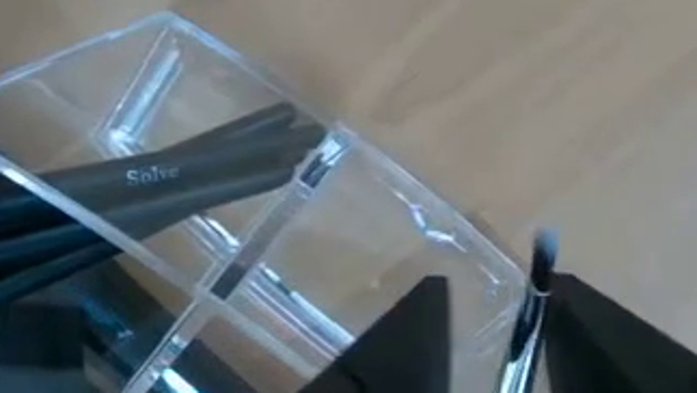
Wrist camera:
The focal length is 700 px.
Tell me the distance from the viewpoint to the spot at (x=244, y=44). -> That's 7.2 inches.
Tell me the distance from the viewpoint to the spot at (x=590, y=277). -> That's 7.2 inches.
Tell me the distance from the viewpoint to the spot at (x=316, y=68). -> That's 7.1 inches.
